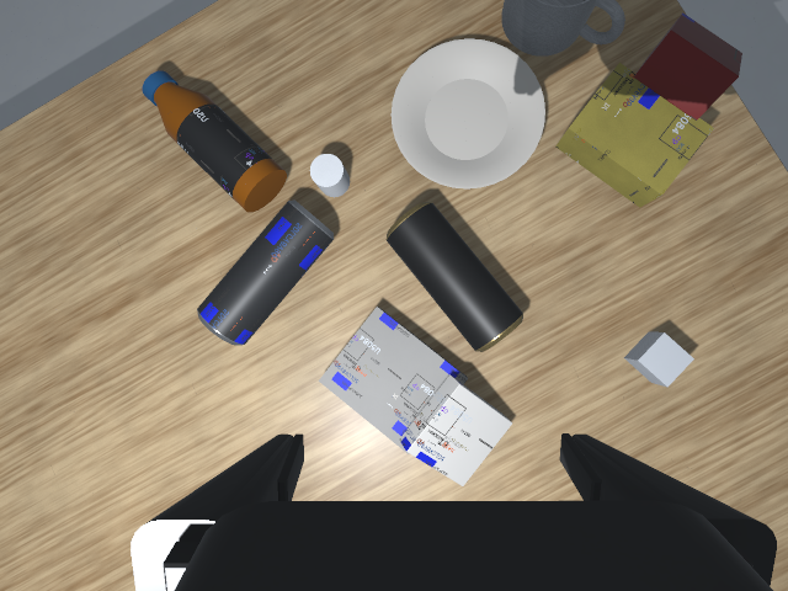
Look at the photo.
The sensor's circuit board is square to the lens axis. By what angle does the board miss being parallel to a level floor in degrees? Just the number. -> 5
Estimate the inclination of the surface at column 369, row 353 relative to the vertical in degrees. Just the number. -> 90
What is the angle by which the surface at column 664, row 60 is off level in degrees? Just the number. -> 46
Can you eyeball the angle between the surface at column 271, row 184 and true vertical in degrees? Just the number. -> 0
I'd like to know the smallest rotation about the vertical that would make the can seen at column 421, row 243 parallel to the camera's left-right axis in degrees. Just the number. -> 52
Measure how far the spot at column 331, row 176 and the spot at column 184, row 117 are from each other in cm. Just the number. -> 14.0
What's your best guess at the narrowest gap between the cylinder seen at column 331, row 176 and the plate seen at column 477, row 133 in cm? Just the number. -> 5.3
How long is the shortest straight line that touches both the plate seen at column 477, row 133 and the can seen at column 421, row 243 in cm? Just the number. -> 2.1
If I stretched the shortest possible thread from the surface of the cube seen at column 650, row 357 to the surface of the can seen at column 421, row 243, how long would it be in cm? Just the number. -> 10.1
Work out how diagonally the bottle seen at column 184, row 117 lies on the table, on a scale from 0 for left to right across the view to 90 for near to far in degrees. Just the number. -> 44
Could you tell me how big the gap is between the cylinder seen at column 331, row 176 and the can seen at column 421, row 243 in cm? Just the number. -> 6.2
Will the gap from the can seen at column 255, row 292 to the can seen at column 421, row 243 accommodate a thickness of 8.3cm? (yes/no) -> no
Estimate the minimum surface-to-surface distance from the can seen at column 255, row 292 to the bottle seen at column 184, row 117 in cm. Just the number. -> 2.3
